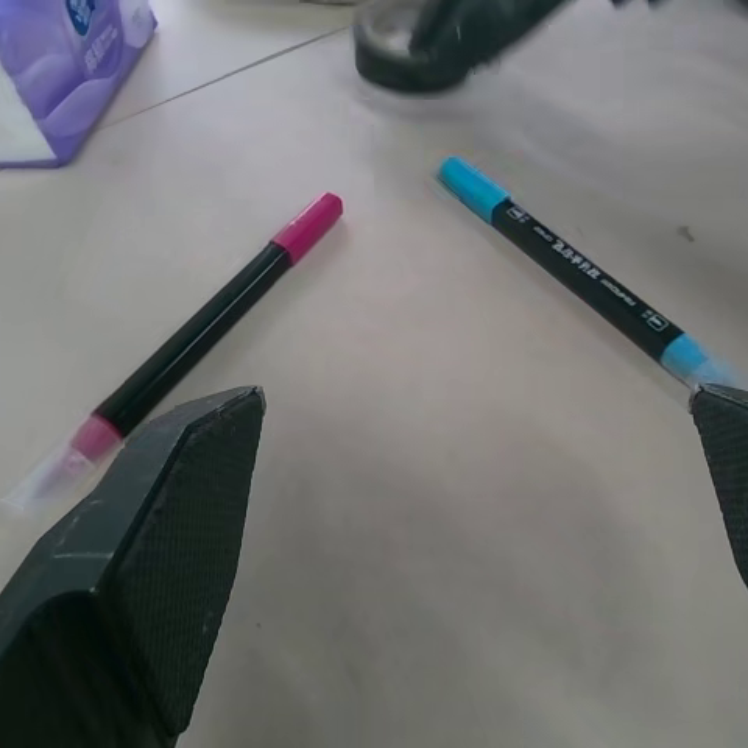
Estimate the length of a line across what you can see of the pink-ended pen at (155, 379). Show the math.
True size ≈ 14.2 cm
Endpoints: (24, 509), (338, 200)
Apparent size = sqrt((338 - 24)^2 + (509 - 200)^2) = 441 px
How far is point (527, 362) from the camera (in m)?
0.192
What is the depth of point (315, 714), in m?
0.135
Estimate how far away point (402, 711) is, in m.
0.136
